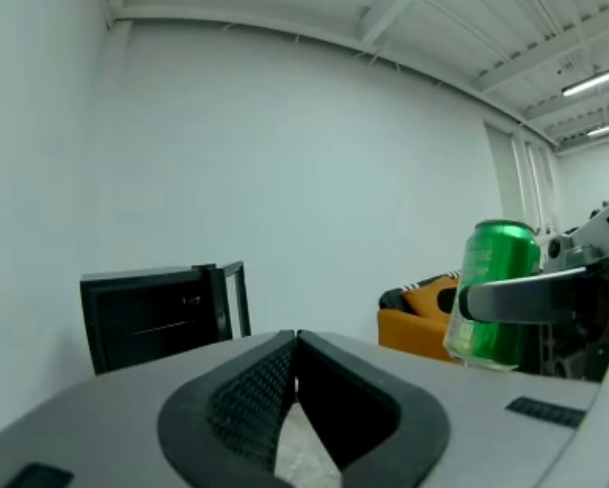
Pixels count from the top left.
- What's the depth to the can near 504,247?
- About 157 millimetres
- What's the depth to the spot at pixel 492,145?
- About 2496 millimetres
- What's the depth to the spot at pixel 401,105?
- About 1867 millimetres
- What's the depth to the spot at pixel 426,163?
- About 1960 millimetres
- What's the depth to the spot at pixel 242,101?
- About 1358 millimetres
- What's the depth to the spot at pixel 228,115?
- About 1329 millimetres
